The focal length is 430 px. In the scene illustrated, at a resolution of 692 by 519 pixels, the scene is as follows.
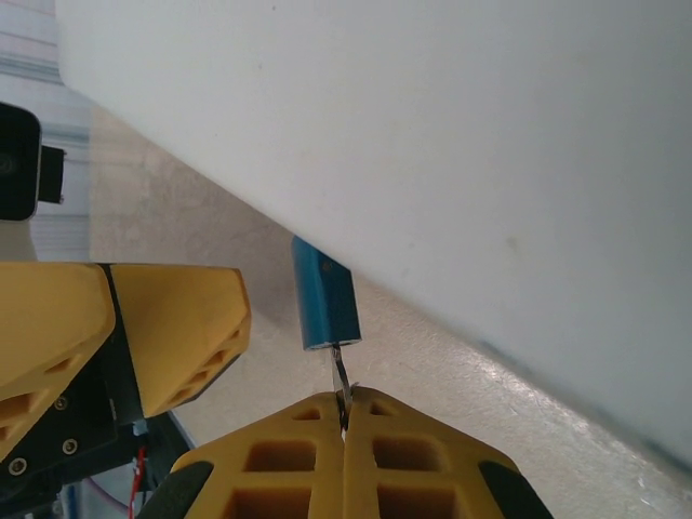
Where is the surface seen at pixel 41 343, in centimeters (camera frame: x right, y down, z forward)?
(-6.1, 1.7, 8.5)

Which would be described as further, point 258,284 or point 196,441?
point 196,441

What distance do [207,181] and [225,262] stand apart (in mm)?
53

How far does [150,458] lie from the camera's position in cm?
34.9

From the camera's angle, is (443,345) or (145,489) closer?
(443,345)

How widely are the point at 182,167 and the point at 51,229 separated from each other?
395 millimetres

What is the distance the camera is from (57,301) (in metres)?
0.088

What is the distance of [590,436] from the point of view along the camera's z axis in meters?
0.101

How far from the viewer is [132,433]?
0.348m

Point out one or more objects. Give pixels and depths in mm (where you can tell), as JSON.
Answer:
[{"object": "padlock", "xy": [324, 293], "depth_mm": 85}, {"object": "slim dark key", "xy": [341, 371]}]

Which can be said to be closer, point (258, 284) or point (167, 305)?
point (167, 305)

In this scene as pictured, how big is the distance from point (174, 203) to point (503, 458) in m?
0.288

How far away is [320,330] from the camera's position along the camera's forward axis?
0.275 feet

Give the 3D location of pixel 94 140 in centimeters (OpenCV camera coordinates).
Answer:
(-29.1, -13.7, 49.4)

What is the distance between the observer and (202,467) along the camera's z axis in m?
0.062

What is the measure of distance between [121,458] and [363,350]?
0.965ft

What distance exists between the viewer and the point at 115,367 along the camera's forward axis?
0.155 metres

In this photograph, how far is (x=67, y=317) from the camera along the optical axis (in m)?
0.088
